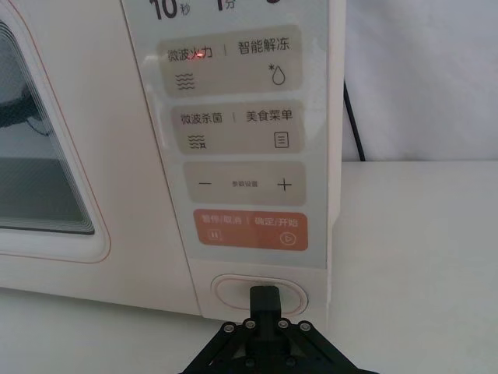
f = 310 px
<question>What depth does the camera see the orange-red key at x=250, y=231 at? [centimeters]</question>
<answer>Its depth is about 15.5 centimeters.</answer>
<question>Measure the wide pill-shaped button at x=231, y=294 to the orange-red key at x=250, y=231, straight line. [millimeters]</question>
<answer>roughly 50 millimeters</answer>
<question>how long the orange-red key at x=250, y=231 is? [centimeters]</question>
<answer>Estimated 5.7 centimeters.</answer>
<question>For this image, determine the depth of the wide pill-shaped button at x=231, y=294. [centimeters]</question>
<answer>The depth is 18.1 centimeters.</answer>
